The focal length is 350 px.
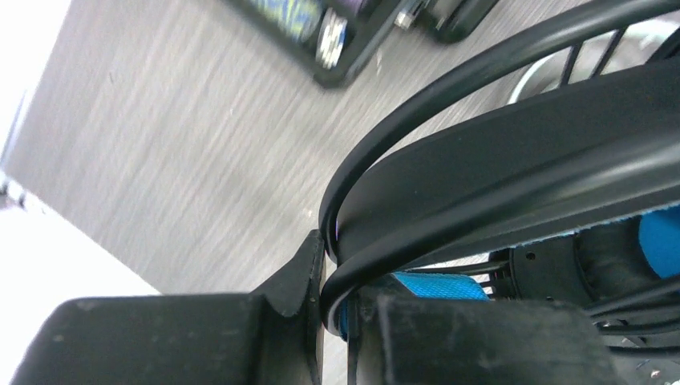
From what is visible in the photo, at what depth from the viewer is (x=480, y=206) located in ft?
0.225

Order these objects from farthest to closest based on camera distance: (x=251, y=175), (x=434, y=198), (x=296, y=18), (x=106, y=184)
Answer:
1. (x=106, y=184)
2. (x=251, y=175)
3. (x=296, y=18)
4. (x=434, y=198)

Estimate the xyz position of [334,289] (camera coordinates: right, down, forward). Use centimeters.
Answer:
(-0.1, 2.4, 8.9)

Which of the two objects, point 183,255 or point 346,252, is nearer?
point 346,252

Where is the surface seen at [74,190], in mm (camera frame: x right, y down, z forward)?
(-362, -6, 468)

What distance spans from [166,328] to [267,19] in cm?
32.5

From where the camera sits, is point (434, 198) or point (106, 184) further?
point (106, 184)

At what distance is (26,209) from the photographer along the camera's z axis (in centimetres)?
52.3

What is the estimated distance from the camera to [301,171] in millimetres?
402

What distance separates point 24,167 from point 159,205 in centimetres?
20.8

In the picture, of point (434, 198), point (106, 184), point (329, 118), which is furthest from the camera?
point (106, 184)

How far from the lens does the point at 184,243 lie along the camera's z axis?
0.459 m

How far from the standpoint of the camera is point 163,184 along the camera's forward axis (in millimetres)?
440

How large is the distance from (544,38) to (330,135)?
321 mm

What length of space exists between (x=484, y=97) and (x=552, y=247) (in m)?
0.210

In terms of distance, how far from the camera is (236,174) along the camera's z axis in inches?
16.46

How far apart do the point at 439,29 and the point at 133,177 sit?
1.319 ft

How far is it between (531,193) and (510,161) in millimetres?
18

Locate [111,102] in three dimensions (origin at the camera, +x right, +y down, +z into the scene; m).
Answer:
(-0.281, -0.113, 0.421)

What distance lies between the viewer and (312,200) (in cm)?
41.0

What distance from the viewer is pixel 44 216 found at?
51.2 cm

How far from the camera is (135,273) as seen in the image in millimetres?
490

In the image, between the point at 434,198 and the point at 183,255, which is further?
the point at 183,255
